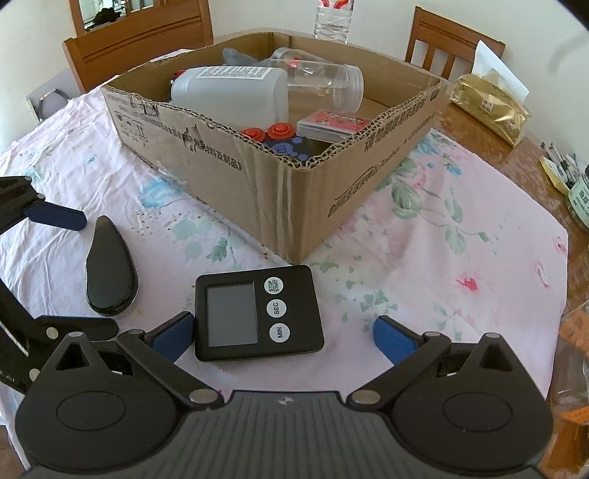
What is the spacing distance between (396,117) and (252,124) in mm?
100

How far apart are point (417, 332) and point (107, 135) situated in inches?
14.66

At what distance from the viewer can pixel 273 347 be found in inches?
5.20

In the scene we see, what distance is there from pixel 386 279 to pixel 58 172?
356 mm

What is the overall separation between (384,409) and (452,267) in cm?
15.4

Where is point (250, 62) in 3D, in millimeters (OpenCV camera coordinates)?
(-45, -191, 249)

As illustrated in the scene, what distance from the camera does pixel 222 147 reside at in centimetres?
12.6

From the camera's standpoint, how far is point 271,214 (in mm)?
136

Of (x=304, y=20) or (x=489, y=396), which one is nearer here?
(x=489, y=396)

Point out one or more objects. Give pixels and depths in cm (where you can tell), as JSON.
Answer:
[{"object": "black digital timer", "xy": [257, 312], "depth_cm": 14.3}, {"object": "card box", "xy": [333, 122], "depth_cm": 18.8}, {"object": "gold tissue pack", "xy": [490, 106], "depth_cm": 30.2}, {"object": "clear jar", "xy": [324, 82]}]

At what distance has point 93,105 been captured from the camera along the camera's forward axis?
1.044 feet

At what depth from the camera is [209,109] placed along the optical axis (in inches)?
7.08

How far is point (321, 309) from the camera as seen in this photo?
15.3 cm

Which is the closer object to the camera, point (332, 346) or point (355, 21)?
point (332, 346)

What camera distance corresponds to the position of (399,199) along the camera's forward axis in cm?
20.9

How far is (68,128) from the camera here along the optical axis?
10.95 inches

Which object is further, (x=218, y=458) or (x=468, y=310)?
(x=468, y=310)

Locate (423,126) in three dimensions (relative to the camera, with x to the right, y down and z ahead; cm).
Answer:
(12.4, -10.9, 22.7)
